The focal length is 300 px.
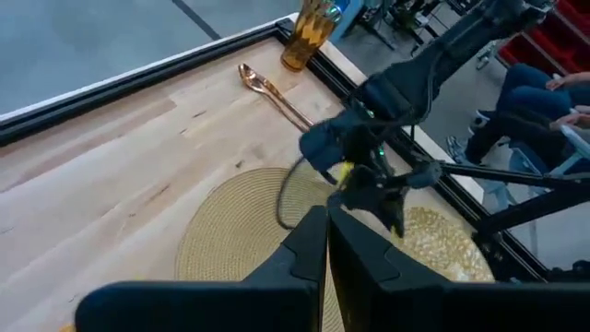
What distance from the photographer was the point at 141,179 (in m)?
0.431

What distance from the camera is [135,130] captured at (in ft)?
1.514

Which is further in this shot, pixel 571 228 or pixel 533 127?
pixel 571 228

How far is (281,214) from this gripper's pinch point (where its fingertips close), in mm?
399

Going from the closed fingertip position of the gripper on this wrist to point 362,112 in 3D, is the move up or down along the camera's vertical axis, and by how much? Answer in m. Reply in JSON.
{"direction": "up", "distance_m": 0.097}

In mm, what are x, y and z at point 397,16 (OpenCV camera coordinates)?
(1053, -1598, 3101)

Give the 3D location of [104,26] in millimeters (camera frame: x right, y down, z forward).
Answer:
(-997, -739, 1531)

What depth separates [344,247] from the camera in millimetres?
79

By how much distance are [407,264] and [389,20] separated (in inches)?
142.58

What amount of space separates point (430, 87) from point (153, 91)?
1.452 ft

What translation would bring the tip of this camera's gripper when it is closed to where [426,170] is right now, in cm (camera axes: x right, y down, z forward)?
(16.5, -1.7, 29.4)

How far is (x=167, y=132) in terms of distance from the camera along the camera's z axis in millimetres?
487

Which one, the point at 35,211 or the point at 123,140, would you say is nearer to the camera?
the point at 35,211

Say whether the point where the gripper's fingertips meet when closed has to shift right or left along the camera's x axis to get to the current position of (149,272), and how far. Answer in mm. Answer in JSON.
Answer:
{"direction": "left", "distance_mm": 198}

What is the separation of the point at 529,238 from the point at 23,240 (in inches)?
106.97

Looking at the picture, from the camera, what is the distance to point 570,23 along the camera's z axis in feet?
10.120

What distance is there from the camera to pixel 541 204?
0.650 m

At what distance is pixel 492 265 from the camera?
0.773 m

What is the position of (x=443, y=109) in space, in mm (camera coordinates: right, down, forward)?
(1373, -558, 2778)

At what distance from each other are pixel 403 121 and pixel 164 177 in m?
0.354

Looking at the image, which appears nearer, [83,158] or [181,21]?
[83,158]

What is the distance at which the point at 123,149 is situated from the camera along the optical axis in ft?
1.436

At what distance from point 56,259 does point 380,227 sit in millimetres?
518

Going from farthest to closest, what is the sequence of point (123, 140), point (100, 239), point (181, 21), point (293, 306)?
point (181, 21)
point (123, 140)
point (100, 239)
point (293, 306)

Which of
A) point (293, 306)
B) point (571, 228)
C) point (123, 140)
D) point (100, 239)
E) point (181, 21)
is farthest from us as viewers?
point (571, 228)

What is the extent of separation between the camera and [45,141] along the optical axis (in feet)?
1.291

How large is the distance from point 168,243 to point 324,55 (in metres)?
0.605
